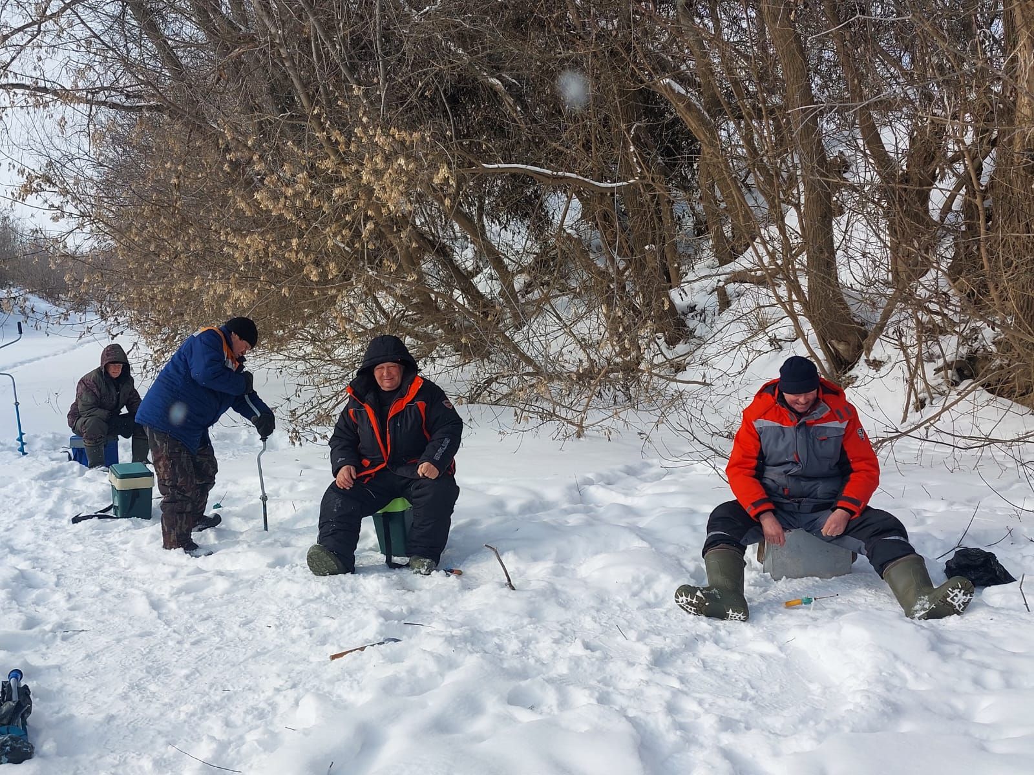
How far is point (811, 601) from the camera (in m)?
3.715
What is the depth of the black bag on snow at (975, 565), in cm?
378.1
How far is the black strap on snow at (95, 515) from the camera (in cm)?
558.2
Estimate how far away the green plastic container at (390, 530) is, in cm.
463.3
